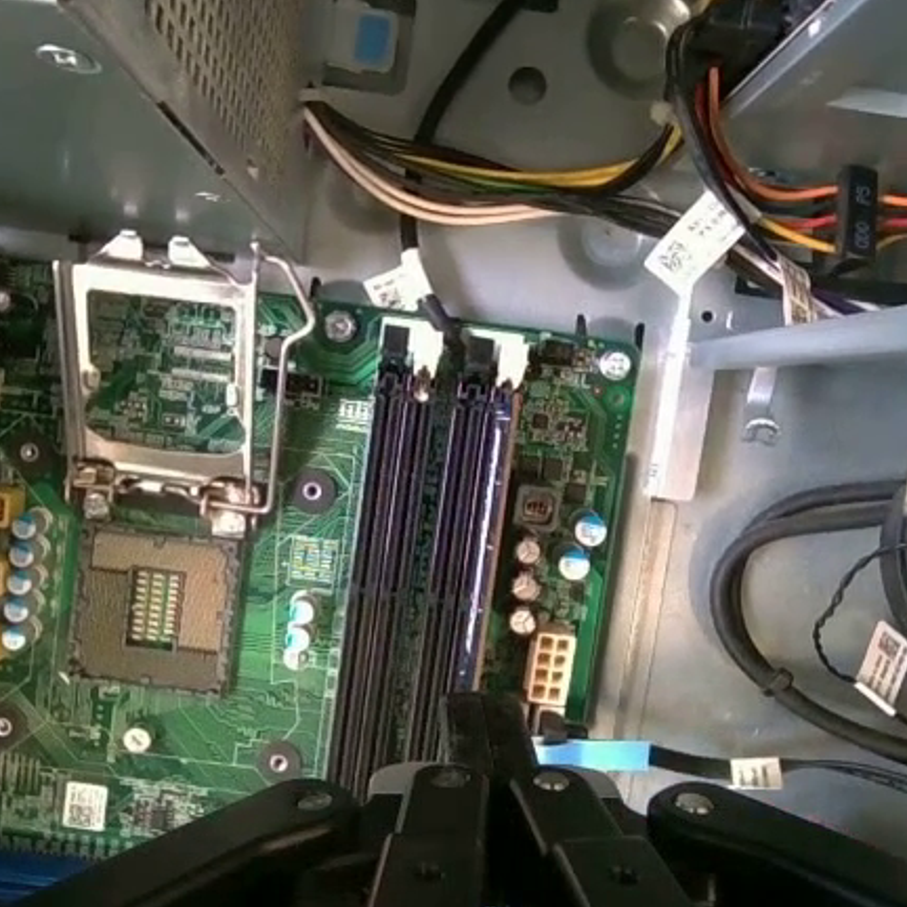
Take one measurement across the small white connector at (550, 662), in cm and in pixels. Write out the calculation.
True span ≈ 2.2 cm
Opposite edges: (544, 708), (556, 625)
Span in pixels = √((556 - 544)² + (708 - 625)²) = 84 px
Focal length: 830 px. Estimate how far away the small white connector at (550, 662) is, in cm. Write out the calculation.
Distance = focal length · true span / span in pixels = 830 · 2.2 / 84 = 21.7 cm
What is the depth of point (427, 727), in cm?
21.8
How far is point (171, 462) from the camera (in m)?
0.21
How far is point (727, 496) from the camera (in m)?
0.24
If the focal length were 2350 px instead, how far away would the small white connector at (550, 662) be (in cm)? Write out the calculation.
Distance = focal length · true span / span in pixels = 2350 · 2.2 / 84 = 61.5 cm
